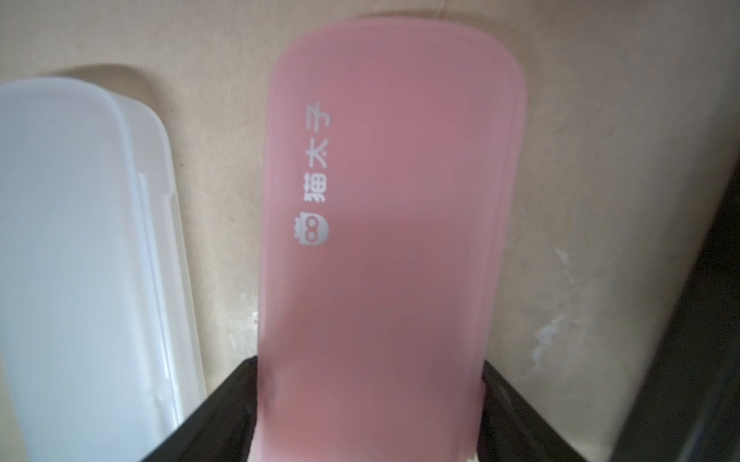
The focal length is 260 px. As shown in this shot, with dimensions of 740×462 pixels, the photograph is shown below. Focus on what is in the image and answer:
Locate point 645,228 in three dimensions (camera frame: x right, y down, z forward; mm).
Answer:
(94, 0, 87)

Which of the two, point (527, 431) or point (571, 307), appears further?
point (571, 307)

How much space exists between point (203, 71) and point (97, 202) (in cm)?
6.7

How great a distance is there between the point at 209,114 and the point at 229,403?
9.1cm

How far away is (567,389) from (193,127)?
0.169 meters

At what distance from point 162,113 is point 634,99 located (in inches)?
6.44

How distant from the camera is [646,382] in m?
0.092

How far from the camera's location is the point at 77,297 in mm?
113

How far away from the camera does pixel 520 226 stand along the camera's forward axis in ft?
0.301

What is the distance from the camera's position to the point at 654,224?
8.7cm

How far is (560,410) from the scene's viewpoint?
0.324 ft

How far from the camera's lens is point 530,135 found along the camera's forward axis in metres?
0.087

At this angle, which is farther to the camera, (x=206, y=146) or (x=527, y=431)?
(x=206, y=146)

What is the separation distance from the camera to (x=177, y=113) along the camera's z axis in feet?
0.323

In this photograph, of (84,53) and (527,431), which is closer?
(527,431)

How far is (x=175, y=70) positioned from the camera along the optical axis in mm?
96

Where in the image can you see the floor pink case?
(380,239)

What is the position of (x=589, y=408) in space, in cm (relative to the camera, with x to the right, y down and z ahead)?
(8.4, 6.3, 9.7)
